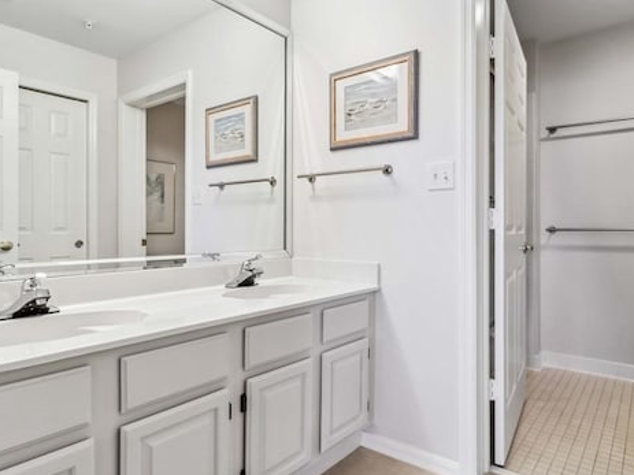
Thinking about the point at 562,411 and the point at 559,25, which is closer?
the point at 562,411

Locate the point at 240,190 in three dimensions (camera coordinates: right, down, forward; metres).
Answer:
(-0.36, -0.22, 2.08)

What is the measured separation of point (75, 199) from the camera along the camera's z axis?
151cm

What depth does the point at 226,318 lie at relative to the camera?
1.25 meters

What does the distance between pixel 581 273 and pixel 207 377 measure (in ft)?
9.16

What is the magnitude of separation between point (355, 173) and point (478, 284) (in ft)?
2.41

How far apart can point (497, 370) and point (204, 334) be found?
47.6 inches

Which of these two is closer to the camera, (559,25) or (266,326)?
(266,326)

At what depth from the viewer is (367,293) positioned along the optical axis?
74.0 inches

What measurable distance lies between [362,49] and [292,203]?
81cm

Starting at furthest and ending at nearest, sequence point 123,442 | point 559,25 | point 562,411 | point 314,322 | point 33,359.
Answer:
point 559,25 > point 562,411 > point 314,322 > point 123,442 > point 33,359

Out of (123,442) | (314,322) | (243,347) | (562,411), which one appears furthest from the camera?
(562,411)

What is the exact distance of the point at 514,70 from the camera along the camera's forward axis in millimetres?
2009

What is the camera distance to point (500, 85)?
1.73 m

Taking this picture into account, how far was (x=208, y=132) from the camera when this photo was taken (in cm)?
196

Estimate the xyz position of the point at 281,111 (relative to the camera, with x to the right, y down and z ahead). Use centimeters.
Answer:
(-18, -64, 224)

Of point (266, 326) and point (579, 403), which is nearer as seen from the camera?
point (266, 326)

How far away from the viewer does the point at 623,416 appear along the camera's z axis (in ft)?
7.36

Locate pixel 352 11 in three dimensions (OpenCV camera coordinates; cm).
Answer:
(17, -105, 203)

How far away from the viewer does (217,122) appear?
199cm

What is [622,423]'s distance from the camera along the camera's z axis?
7.10 ft

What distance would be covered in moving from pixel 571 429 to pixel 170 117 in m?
2.40

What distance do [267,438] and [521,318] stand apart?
1.56 metres
